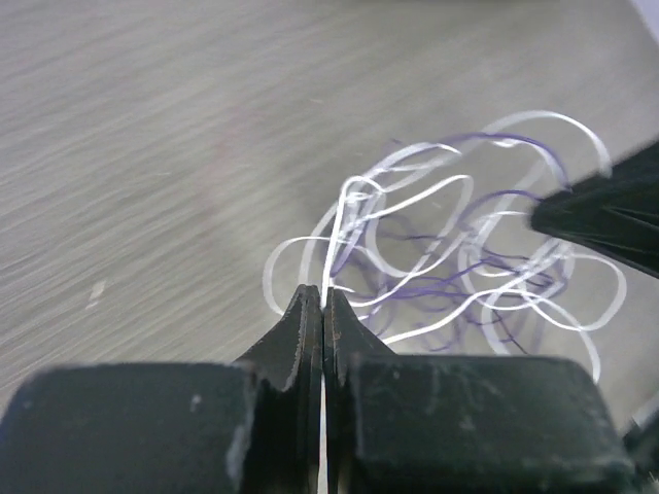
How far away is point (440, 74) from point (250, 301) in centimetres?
29.6

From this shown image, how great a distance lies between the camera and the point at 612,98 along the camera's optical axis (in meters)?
0.458

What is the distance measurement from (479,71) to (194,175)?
31.2 cm

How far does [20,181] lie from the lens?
1.042 feet

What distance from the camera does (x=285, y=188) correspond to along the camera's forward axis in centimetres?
36.2

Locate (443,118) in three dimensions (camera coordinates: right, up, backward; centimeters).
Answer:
(11.4, 13.2, -40.7)

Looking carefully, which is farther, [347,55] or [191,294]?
[347,55]

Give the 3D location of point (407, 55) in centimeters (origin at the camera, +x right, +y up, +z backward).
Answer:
(7.8, 19.8, -40.9)

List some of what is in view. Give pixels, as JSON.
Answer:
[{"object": "white cable", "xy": [337, 237]}]

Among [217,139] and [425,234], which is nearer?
[217,139]

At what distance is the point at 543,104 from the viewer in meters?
0.436

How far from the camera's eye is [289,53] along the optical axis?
382mm

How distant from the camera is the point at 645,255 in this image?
0.194 m

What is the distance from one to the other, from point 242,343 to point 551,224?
0.244 m

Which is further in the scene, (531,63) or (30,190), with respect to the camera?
(531,63)

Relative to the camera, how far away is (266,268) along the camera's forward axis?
34.9 cm

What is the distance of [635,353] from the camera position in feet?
1.359

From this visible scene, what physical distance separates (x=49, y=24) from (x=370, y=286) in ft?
1.167
